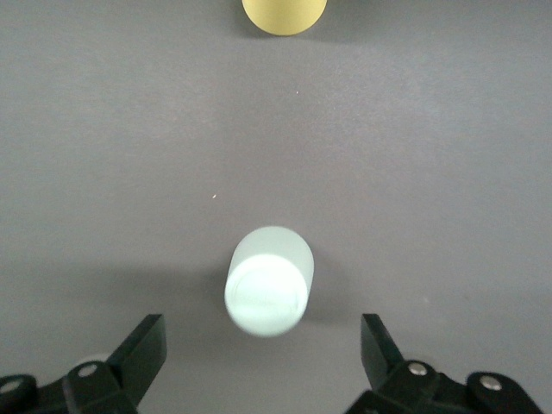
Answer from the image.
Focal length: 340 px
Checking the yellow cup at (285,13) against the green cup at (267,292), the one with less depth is the green cup.
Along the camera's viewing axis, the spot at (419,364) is four inches out.
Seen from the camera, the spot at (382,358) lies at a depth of five inches.
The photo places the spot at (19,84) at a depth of twelve inches.
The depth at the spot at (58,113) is twelve inches.
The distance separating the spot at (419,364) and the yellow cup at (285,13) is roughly ten inches.
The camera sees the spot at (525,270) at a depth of twelve inches.
